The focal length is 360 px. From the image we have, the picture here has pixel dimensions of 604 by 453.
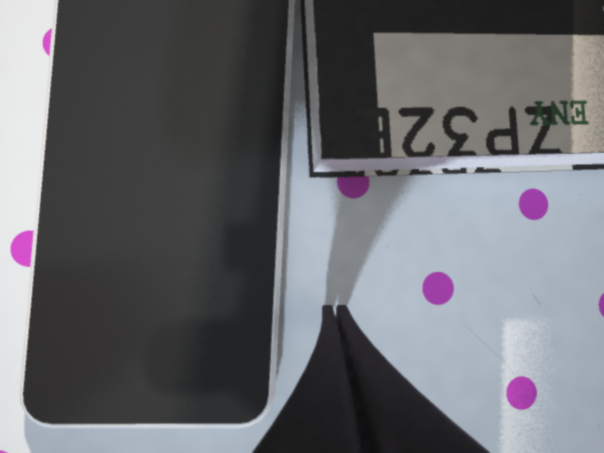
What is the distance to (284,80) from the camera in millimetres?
118

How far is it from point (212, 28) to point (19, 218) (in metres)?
0.09

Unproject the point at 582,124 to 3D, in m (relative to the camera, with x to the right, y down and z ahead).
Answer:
(0.082, -0.030, 0.106)

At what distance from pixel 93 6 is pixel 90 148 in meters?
0.04

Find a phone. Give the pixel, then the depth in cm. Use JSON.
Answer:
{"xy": [159, 215], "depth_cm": 11.1}

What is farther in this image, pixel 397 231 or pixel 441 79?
pixel 397 231

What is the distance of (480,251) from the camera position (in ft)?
0.43

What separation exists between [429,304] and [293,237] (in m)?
0.05

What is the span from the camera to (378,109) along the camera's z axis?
10.0 cm

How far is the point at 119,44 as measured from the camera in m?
0.11

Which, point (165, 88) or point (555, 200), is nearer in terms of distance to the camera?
point (165, 88)

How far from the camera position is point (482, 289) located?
12.9 centimetres

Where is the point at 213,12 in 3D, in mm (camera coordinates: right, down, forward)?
(-28, -69, 117)

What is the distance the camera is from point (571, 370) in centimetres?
13.1

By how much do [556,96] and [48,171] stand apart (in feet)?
0.50

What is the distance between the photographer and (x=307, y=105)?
125 mm

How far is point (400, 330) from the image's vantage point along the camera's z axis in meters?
0.13
